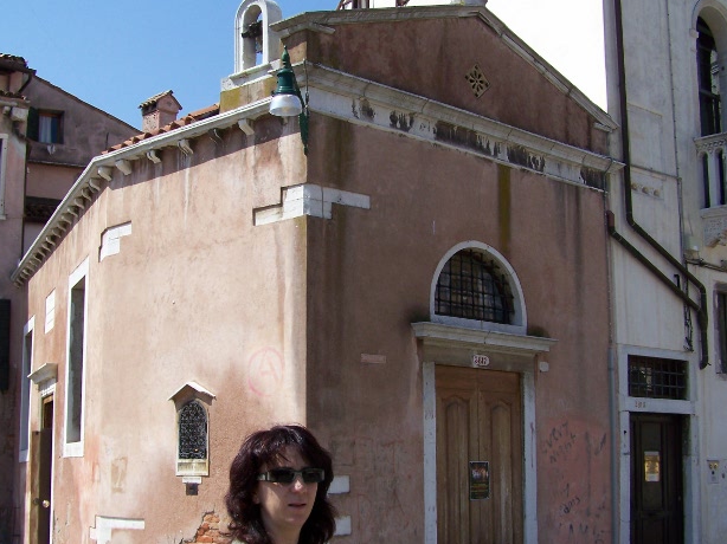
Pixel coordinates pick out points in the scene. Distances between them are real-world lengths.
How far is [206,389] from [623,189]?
5952 mm

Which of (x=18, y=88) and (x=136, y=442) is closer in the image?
(x=136, y=442)

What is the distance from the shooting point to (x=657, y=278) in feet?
39.4

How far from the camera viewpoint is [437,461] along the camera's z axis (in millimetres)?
9220

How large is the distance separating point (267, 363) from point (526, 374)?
10.1 feet

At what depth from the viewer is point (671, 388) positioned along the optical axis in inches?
479

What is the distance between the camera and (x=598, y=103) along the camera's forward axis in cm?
1217

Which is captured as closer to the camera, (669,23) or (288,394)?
(288,394)

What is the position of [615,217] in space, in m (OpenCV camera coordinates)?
(3.03, -0.66, 11.68)

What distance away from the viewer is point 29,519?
13.5 meters

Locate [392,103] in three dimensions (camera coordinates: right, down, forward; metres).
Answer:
(0.28, -1.64, 9.35)

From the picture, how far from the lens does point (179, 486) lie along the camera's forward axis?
893 cm

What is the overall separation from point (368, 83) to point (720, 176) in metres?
6.29

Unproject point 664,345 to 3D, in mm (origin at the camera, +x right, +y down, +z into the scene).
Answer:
(3751, 925, 12044)

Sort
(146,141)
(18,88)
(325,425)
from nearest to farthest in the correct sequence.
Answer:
(325,425) → (146,141) → (18,88)

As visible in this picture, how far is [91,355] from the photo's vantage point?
10.5m

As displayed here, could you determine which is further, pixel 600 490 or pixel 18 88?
pixel 18 88

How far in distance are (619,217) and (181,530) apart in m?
6.47

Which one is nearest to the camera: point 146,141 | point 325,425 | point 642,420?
point 325,425

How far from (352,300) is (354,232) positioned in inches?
25.8

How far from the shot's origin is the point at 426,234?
9.53m

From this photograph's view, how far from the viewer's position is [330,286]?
28.2 ft

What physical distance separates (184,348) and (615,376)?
5084mm
